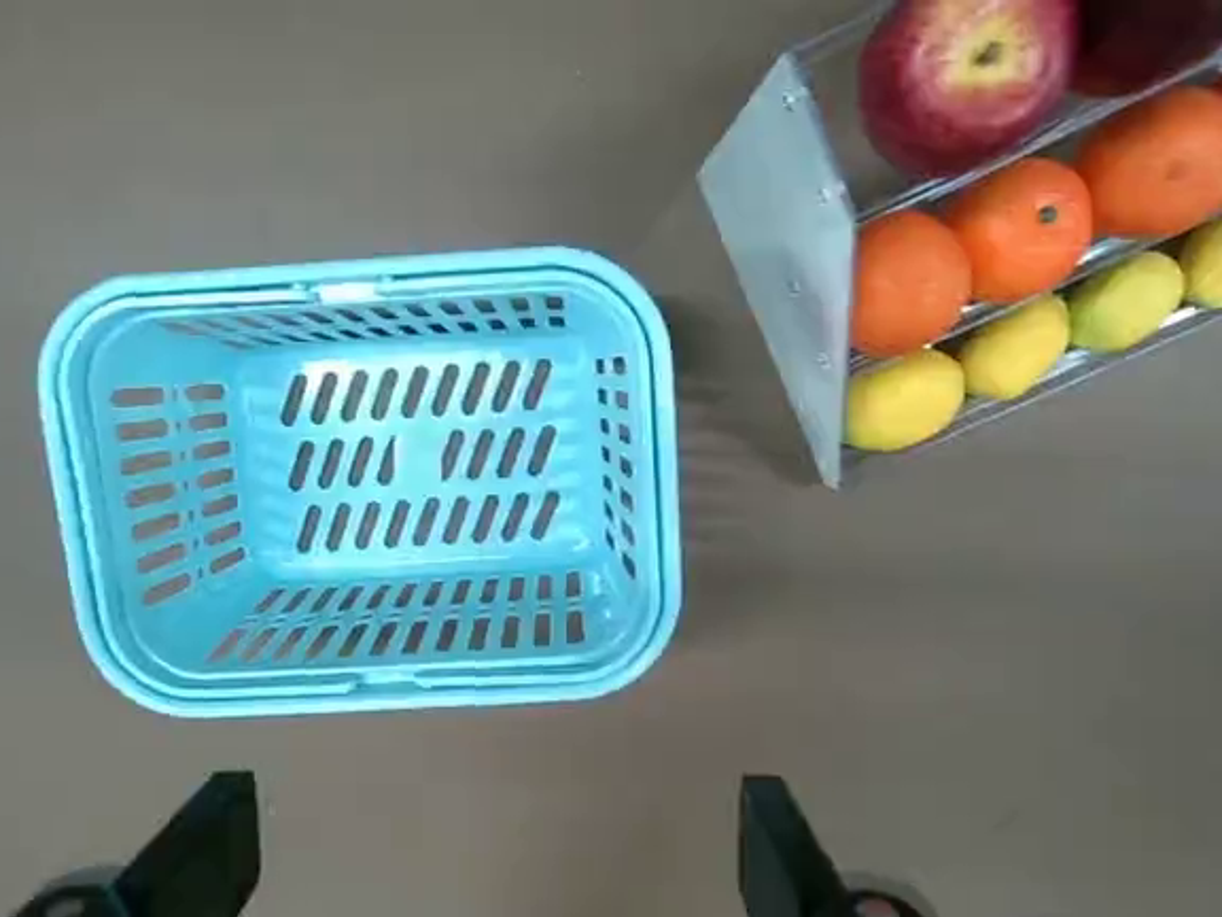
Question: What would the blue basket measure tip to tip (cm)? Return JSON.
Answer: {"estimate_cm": 32.3}

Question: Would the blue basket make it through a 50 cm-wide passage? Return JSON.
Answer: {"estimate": true}

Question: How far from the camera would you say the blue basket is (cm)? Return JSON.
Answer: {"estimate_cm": 60.3}

